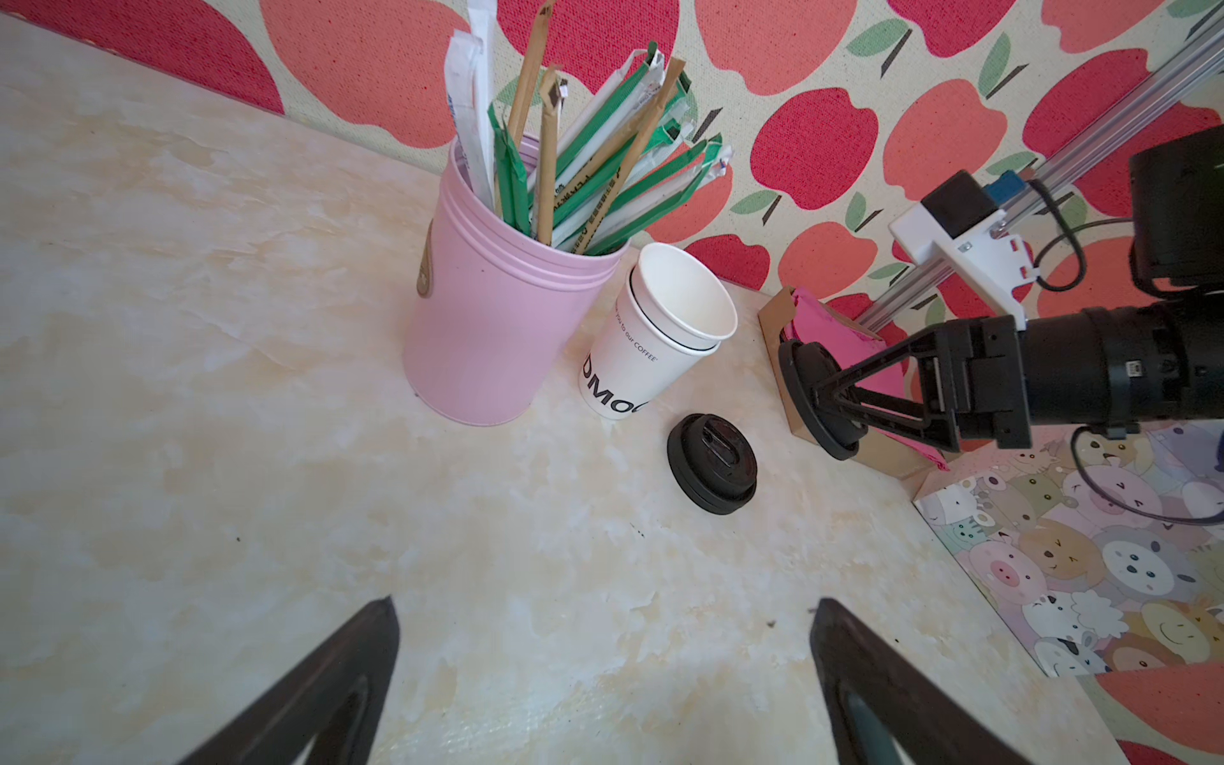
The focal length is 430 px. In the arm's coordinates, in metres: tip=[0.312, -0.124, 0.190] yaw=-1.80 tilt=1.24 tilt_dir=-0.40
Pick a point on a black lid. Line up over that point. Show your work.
Black lid: pixel (711, 458)
Where the gripper would land: (435, 715)
Error right in the image: about 0.187 m
Error up in the image: about 0.172 m
Image right, in the arm's axes = (cos(yaw), sin(yaw)) = (cos(-1.80), sin(-1.80)) = (-0.227, -0.974)
Image up, in the arm's axes = (-sin(yaw), cos(yaw)) = (0.974, -0.227)
Move = error right * image right + error up * image up = 0.187 * (-0.227, -0.974) + 0.172 * (0.974, -0.227) = (0.125, -0.221) m
New position = tip + move = (0.312, -0.124) + (0.125, -0.221) = (0.437, -0.345) m
Length of the move = sqrt(0.125^2 + (-0.221)^2) = 0.254 m
Already lined up (within 0.02 m)? 0.254 >= 0.02, so no
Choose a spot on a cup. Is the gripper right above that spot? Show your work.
Cup: pixel (673, 317)
Where the gripper would land: (435, 715)
Error right in the image: about 0.082 m
Error up in the image: about 0.190 m
Image right, in the arm's axes = (cos(yaw), sin(yaw)) = (cos(-1.80), sin(-1.80)) = (-0.227, -0.974)
Image up, in the arm's axes = (-sin(yaw), cos(yaw)) = (0.974, -0.227)
Move = error right * image right + error up * image up = 0.082 * (-0.227, -0.974) + 0.190 * (0.974, -0.227) = (0.166, -0.123) m
New position = tip + move = (0.312, -0.124) + (0.166, -0.123) = (0.478, -0.247) m
Length of the move = sqrt(0.166^2 + (-0.123)^2) = 0.207 m
Lined up (within 0.02 m)? 0.207 >= 0.02, so no
